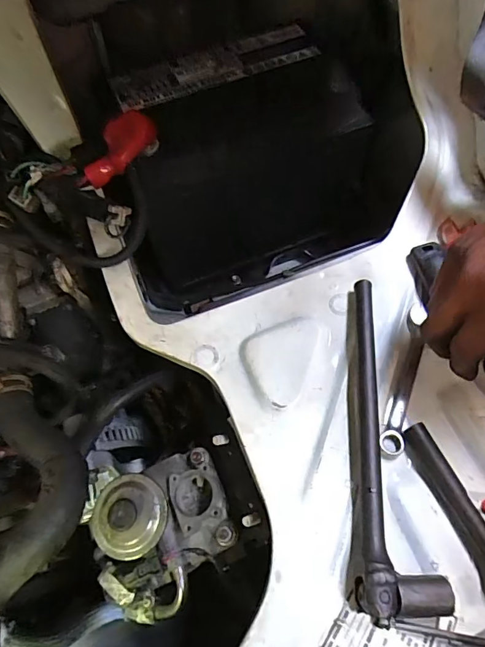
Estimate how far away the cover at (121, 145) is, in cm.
37.4
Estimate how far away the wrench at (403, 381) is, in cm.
36.9
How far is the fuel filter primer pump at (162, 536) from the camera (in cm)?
36.4
